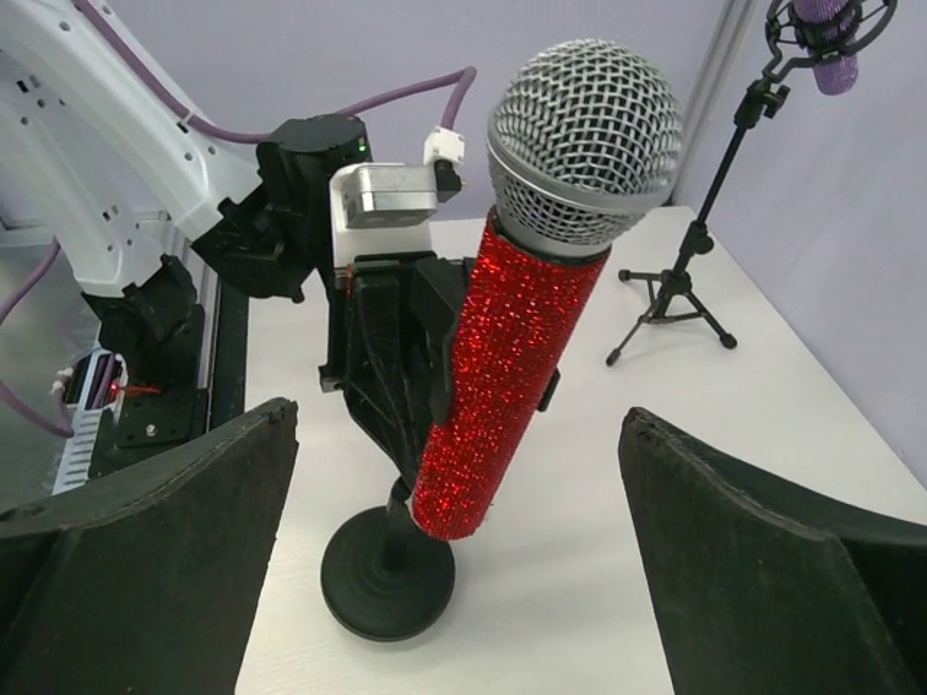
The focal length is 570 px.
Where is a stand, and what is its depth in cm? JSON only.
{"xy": [387, 572], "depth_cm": 46.5}
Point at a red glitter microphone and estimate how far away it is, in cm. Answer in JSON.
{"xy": [584, 123], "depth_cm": 13.3}
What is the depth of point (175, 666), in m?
0.09
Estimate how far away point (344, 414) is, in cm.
60.8
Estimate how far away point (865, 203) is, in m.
0.64
